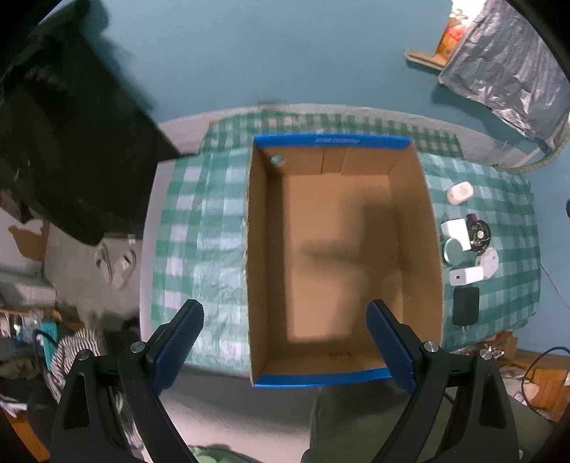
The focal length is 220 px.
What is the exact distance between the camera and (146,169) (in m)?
0.77

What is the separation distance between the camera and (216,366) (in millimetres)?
306

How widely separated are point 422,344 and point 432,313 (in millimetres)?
201

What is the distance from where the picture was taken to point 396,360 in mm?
73

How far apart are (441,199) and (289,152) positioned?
1.010ft

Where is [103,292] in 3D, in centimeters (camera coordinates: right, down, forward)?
(-123.2, 36.0, 107.7)

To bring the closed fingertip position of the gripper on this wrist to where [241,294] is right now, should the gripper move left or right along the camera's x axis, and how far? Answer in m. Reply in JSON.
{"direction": "left", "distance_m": 0.067}

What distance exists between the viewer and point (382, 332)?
3.55 inches

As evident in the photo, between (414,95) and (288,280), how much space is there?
33.25 inches

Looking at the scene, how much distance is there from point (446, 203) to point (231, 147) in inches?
29.80

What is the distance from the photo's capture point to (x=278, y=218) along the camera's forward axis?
13.93 inches

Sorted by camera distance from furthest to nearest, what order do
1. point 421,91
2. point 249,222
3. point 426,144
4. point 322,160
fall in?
1. point 426,144
2. point 421,91
3. point 322,160
4. point 249,222

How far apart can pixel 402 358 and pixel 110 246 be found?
1639 mm

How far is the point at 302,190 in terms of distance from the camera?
362 millimetres

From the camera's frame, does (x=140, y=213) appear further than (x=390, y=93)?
Yes

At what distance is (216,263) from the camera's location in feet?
1.14

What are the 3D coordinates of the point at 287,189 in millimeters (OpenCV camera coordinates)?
(6, -84, 364)

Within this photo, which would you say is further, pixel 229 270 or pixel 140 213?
pixel 140 213

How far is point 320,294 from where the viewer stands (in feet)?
1.06

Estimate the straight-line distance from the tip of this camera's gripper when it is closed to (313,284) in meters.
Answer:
0.20

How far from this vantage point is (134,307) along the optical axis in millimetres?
1055

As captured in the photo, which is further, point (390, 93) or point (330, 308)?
point (390, 93)

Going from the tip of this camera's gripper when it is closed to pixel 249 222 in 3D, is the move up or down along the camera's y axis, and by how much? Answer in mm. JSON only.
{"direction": "up", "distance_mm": 55}

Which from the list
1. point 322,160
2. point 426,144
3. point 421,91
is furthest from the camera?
point 426,144

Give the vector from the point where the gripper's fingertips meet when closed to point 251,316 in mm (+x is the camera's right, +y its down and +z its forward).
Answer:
(-35, 49, 96)

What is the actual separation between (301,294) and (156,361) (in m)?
0.28

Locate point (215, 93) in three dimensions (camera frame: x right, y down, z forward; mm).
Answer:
(-265, -566, 680)
